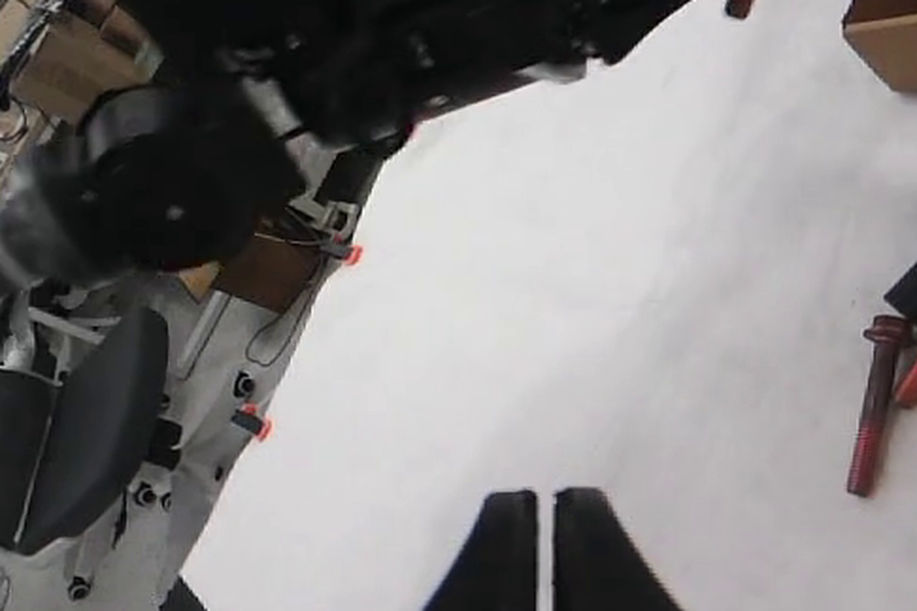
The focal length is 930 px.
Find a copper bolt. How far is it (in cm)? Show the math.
Location: (889, 330)
Edge pixels: (848, 491), (891, 317)
Size in the image = √((891 - 848)² + (491 - 317)²) = 179 px
True size ≈ 7.2 cm
Distance from the camera = focal length · true size / size in the image = 930 · 7.2 / 179 = 37.4 cm
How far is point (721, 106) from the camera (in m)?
0.54
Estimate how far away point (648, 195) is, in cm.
55.3
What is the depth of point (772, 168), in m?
0.48
